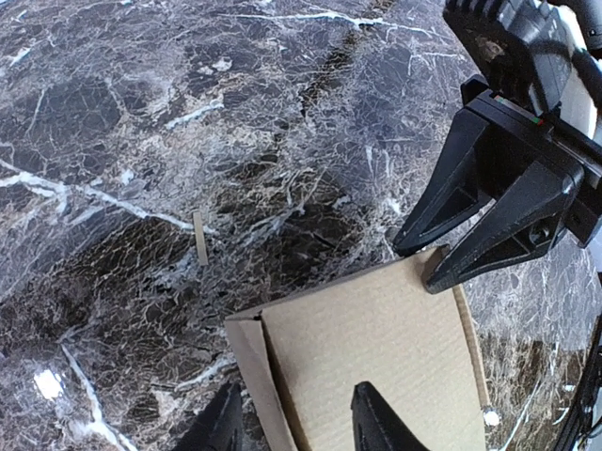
The depth of the point at column 168, row 40 is 20 centimetres.
From the lens, the point at column 140, row 159 is about 17 centimetres away.
From where the picture was taken, the point at column 535, row 268 is about 30 centimetres away.
The distance from the camera to the point at column 448, row 227 is 16 centimetres.
Measured from the camera, the point at column 446, row 401 is 13 centimetres away.
Going straight from the point at column 140, row 159 to the point at column 87, row 194 covers 4 centimetres.
A straight line from the point at column 535, row 268 to the point at column 446, row 401 would be 26 centimetres long.
